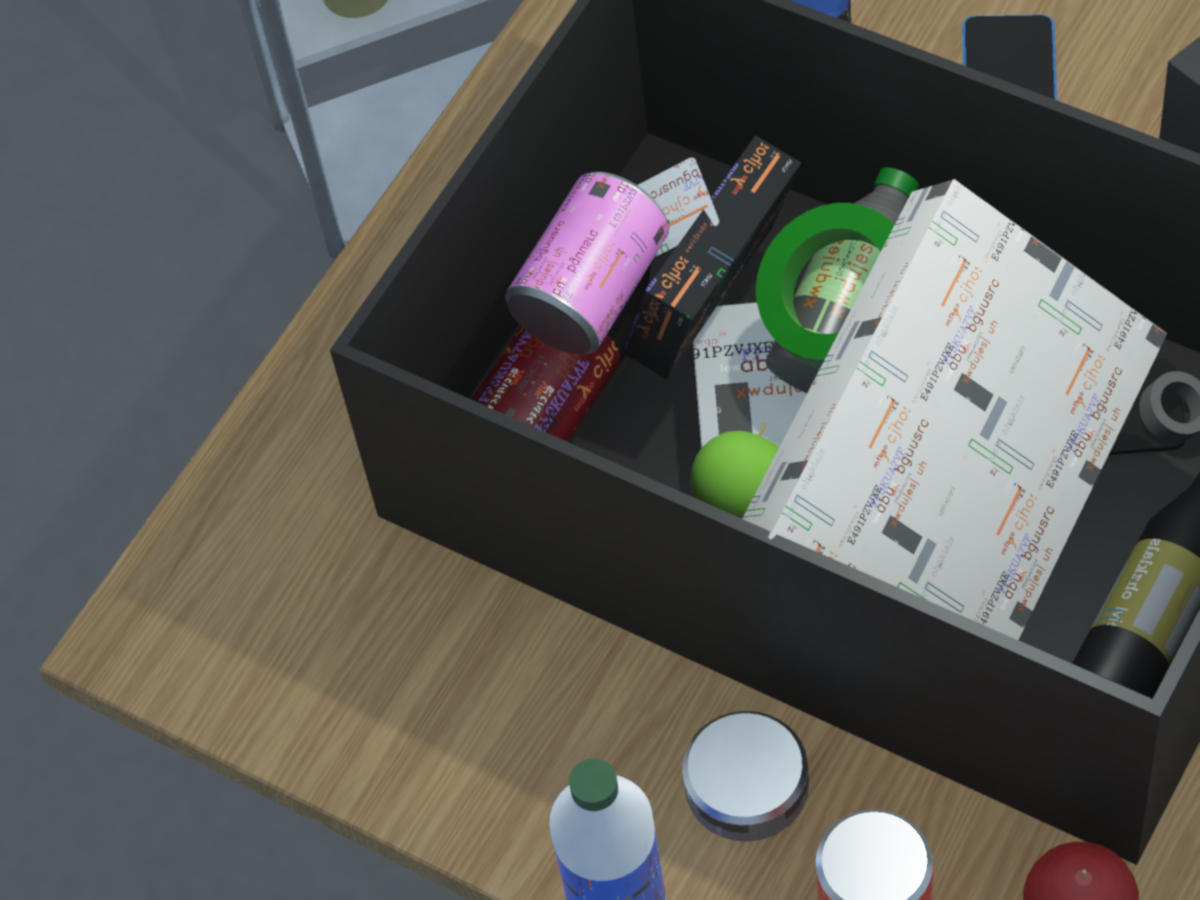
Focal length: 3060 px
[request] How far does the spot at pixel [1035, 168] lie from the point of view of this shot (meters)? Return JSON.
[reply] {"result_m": 2.16}
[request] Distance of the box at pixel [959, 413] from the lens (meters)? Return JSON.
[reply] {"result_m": 2.00}
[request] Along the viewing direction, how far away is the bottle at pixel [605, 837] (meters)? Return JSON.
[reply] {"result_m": 1.91}
